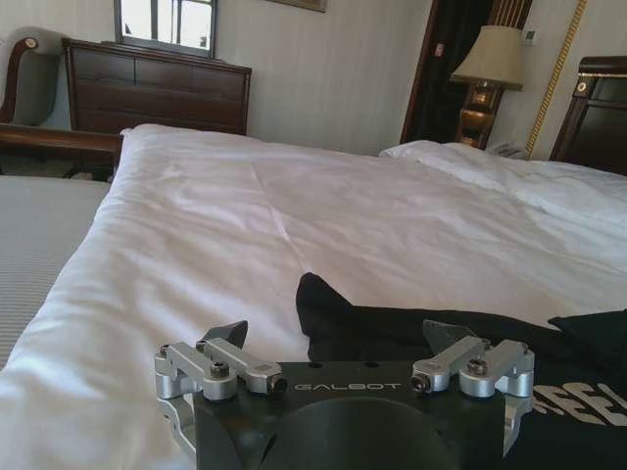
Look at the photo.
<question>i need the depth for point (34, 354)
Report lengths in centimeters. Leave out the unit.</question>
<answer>33</answer>
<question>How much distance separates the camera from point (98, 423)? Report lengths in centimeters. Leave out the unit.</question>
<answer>27</answer>
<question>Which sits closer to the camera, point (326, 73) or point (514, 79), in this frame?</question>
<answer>point (514, 79)</answer>
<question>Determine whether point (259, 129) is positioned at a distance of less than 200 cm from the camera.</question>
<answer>No.</answer>
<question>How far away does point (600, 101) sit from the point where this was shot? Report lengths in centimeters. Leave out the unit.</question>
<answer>192</answer>
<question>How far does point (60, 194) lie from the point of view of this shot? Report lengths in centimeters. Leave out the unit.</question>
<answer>112</answer>
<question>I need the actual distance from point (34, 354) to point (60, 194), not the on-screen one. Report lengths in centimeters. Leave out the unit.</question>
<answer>97</answer>
